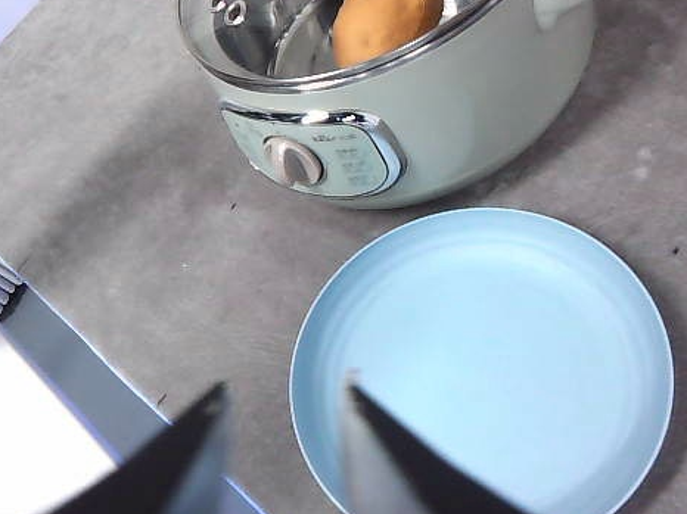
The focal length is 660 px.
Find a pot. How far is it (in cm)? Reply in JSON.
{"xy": [422, 96], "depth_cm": 34.8}
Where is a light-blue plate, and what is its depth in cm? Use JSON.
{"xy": [479, 361], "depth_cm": 37.6}
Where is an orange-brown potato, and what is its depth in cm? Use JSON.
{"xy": [388, 8], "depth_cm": 40.2}
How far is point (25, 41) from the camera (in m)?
0.79
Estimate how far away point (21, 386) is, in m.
0.53
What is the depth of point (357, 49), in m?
0.41
